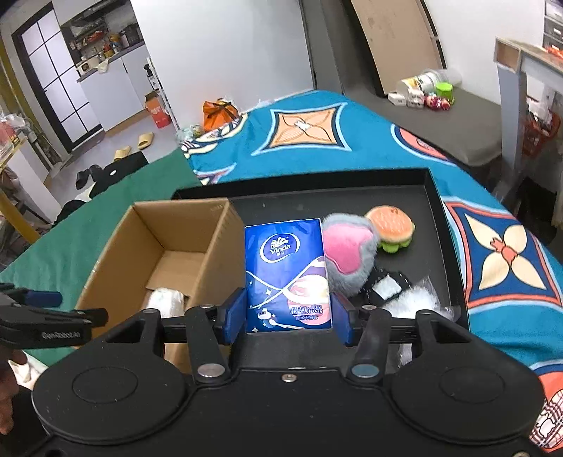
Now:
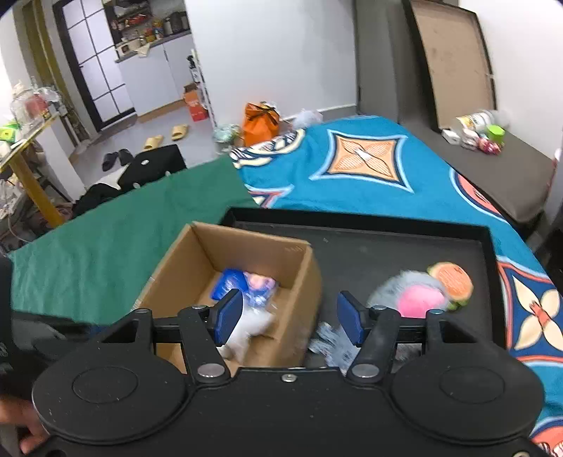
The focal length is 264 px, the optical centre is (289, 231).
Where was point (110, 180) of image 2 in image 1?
[83, 196]
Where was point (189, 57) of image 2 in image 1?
[146, 66]
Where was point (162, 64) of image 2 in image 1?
[122, 77]
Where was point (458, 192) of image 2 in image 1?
[398, 144]
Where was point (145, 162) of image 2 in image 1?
[113, 172]
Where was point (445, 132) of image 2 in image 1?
[390, 95]
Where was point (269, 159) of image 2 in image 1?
[215, 144]
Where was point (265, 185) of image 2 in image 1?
[210, 168]
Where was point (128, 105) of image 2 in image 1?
[95, 123]
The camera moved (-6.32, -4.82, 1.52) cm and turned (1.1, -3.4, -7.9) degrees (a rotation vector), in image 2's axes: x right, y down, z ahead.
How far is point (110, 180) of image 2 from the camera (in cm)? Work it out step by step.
Same point in image 1: (83, 196)
Lens distortion: too large to triangulate
Depth by eye ≈ 148.3 cm
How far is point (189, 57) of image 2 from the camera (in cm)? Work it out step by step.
Same point in image 1: (146, 66)
Lens distortion: too large to triangulate
Depth by eye ≈ 136.7 cm
